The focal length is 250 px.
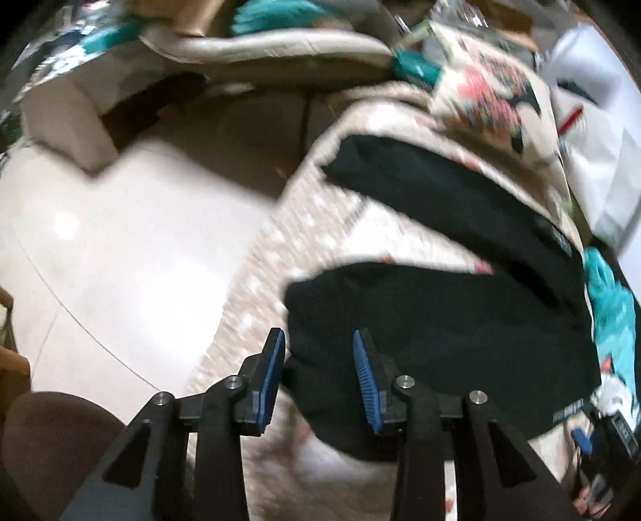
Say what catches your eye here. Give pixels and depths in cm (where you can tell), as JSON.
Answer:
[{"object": "floral pillow", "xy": [492, 99], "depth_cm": 27.8}, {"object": "black pants", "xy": [440, 333], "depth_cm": 15.9}, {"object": "beige quilted bed cover", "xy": [256, 304], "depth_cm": 18.2}, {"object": "pale floor", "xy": [99, 241]}]

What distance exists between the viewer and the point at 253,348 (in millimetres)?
160

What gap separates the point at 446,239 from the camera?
8.63 inches

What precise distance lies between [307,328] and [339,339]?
0.074ft

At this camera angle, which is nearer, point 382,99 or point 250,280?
point 250,280

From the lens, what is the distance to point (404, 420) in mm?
61

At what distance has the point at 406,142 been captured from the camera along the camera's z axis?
0.931 feet

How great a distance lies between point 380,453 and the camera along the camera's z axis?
113mm

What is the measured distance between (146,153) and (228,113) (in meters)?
0.393

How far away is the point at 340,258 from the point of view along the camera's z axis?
19.4 centimetres

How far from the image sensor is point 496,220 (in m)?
0.229

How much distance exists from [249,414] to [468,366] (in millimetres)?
152

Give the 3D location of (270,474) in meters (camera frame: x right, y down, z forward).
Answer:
(-0.028, 0.120, 0.105)

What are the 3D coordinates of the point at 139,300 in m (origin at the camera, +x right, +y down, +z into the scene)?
(-0.410, 0.070, 0.449)

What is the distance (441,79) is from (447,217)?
0.332 metres

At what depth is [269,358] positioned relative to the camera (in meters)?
0.095

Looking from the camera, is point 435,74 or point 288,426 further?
point 435,74

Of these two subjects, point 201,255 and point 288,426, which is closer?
point 288,426
